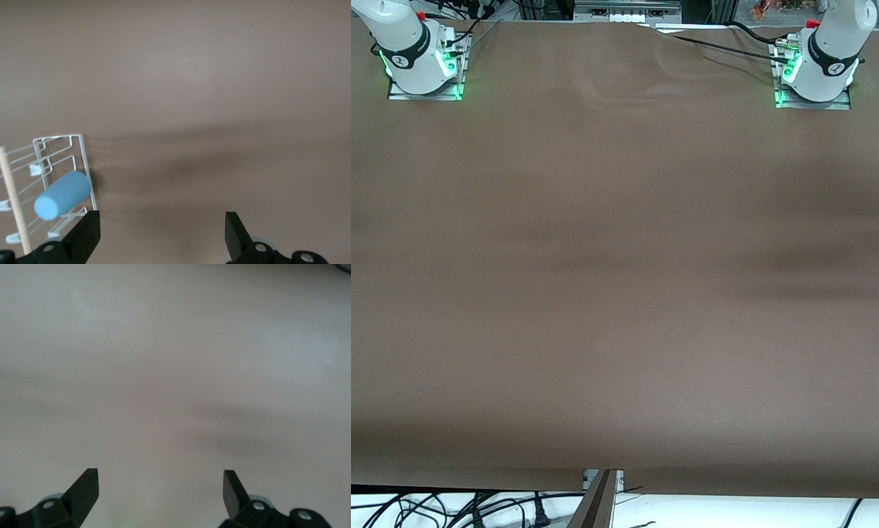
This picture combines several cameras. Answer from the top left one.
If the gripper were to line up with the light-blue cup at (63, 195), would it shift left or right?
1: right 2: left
2
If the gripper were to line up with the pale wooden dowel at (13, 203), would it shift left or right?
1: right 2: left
2
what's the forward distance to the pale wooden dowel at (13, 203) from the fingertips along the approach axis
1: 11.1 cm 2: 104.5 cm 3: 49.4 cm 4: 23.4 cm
4
